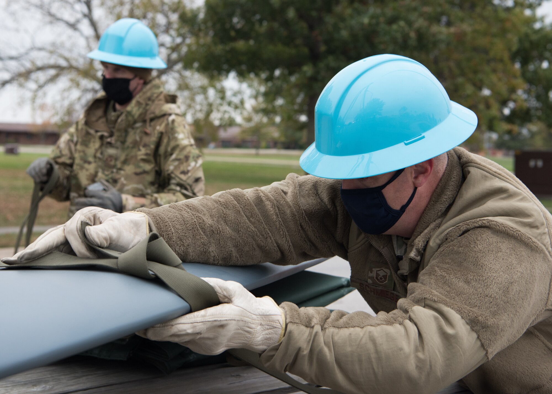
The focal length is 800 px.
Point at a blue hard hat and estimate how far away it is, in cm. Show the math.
Position in the image: (383, 119)
Edge pixels: (302, 154), (471, 111)
Apparent size = √((471 - 302)² + (154 - 111)²) = 174 px
Actual size ≈ 30.1 cm
Distance = focal length · actual size / apparent size = 800 · 30.1 / 174 = 138.4 cm
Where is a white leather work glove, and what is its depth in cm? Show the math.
Position in the image: (225, 323)
Edge pixels: (137, 334), (284, 315)
Apparent size = √((284 - 137)² + (334 - 315)²) = 148 px
Actual size ≈ 23.1 cm
Distance = focal length · actual size / apparent size = 800 · 23.1 / 148 = 124.9 cm
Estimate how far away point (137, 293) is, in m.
1.25
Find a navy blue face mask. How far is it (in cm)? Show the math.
Position in the image: (373, 207)
Edge pixels: (345, 206), (405, 208)
Apparent size = √((405 - 345)² + (208 - 206)²) = 60 px
Actual size ≈ 10.9 cm
Distance = focal length · actual size / apparent size = 800 · 10.9 / 60 = 145.3 cm
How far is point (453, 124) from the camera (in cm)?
142.1
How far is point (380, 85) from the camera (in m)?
1.38
